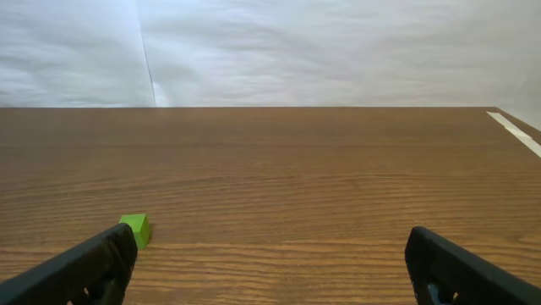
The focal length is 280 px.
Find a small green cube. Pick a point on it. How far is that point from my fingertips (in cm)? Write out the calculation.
Where the fingertips would meet: at (270, 240), depth ~ 9.9 cm
Small green cube: at (138, 220), depth ~ 30.1 cm
Forward = object depth - fingertip depth = 30.1 - 9.9 = 20.2 cm
Right of the fingertips ~ -14.3 cm
Down from the fingertips ~ 4.1 cm
Total distance = sqrt(forward**2 + right**2 + down**2) = sqrt(20.2**2 + (-14.3)**2 + 4.1**2) = 25.1 cm
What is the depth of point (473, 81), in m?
0.616
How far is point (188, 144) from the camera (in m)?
0.487
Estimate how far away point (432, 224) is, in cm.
33.5
